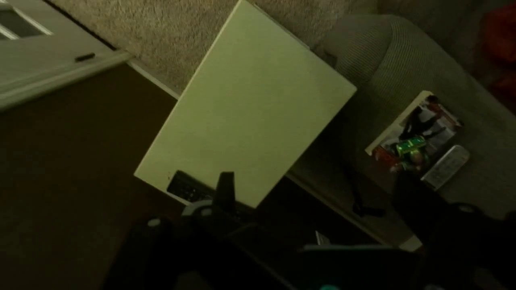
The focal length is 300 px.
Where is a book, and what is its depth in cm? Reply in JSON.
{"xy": [411, 144], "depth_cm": 61.0}
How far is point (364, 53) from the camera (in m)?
0.683
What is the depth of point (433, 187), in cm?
66.1
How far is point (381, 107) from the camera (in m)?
0.639
